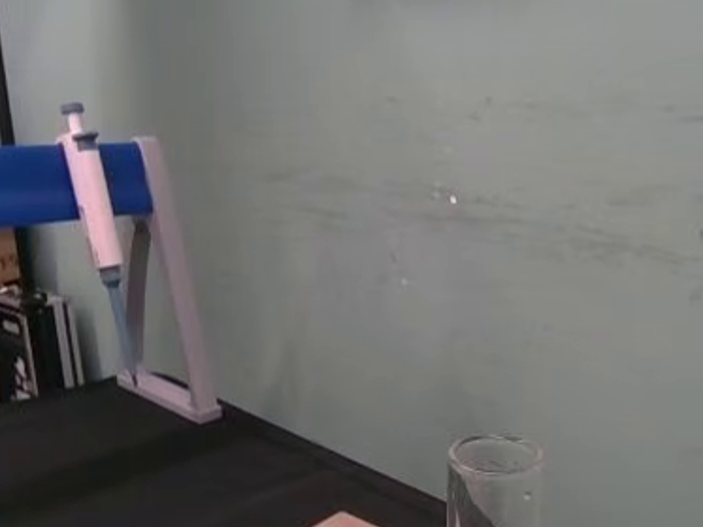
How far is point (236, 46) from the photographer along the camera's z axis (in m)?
1.152

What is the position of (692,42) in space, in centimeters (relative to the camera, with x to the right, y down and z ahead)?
(30.4, -19.9, 64.2)

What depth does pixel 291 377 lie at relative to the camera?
1.197 metres

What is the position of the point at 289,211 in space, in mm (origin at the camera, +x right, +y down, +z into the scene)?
(-89, -76, 1125)

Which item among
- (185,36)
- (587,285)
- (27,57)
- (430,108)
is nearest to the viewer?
(587,285)

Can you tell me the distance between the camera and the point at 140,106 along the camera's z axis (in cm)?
139.9

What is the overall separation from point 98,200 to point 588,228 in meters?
0.468

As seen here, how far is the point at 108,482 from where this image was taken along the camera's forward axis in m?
0.634

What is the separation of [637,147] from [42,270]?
5.195 ft

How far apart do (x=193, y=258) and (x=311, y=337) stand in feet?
1.084

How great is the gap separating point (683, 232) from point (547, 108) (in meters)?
0.194

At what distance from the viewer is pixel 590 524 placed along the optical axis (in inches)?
31.69

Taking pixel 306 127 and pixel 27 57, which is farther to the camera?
pixel 27 57

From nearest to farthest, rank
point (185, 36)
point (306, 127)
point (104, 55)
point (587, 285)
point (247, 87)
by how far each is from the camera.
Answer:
point (587, 285) → point (306, 127) → point (247, 87) → point (185, 36) → point (104, 55)

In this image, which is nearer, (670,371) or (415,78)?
(670,371)

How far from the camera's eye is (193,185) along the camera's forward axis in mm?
1315

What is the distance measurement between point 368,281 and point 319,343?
16.0 centimetres

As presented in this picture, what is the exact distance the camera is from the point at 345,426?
111.4cm

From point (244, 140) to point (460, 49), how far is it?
0.446 meters

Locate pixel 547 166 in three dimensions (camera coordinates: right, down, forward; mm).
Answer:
(208, -103, 774)

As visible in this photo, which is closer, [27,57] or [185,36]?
[185,36]

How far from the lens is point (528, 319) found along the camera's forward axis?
2.706 feet

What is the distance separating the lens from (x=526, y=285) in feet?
2.688
